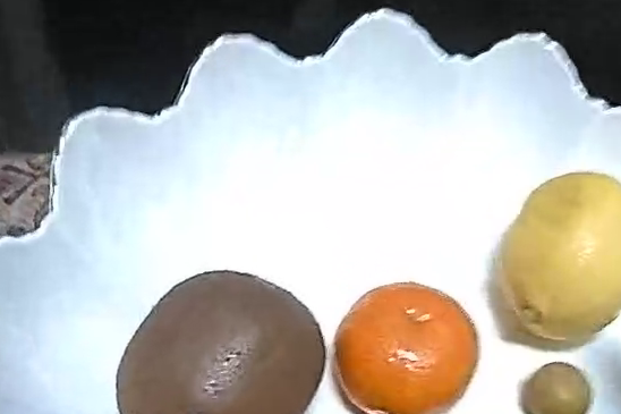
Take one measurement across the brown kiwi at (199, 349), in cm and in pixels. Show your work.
Real size ~ 5.7 cm
Endpoints: (128, 344), (325, 360)
Apparent size = sqrt((325 - 128)**2 + (360 - 344)**2) = 198 px
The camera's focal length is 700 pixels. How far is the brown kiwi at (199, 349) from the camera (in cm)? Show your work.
Distance = focal length * real size / apparent size = 700 * 5.7 / 198 = 20.2 cm
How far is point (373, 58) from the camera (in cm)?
25.4
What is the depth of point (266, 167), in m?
0.253
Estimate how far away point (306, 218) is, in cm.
25.7
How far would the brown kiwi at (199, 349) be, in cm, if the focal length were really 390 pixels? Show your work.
Distance = focal length * real size / apparent size = 390 * 5.7 / 198 = 11.2 cm
